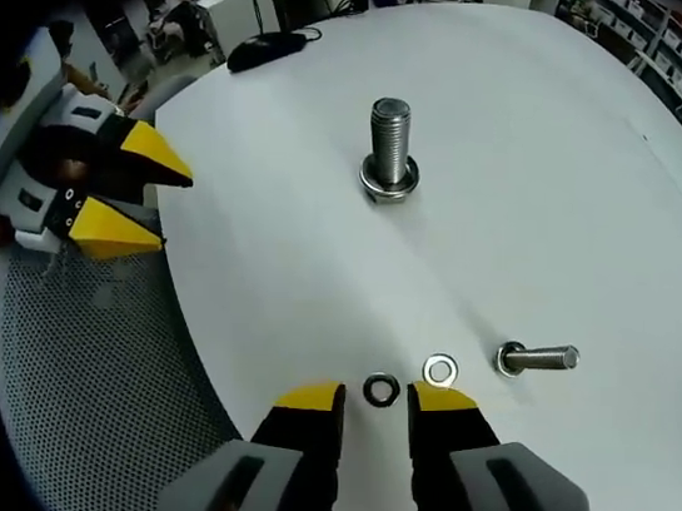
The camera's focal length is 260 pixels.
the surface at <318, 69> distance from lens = 247 millimetres
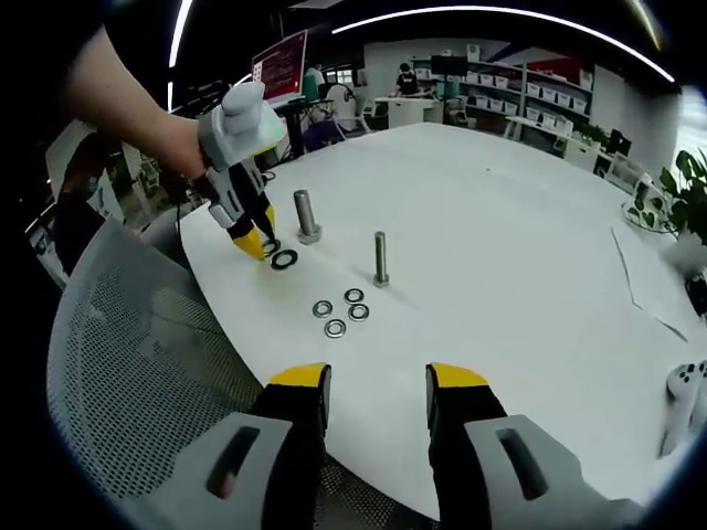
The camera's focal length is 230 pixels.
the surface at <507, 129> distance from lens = 2222 millimetres
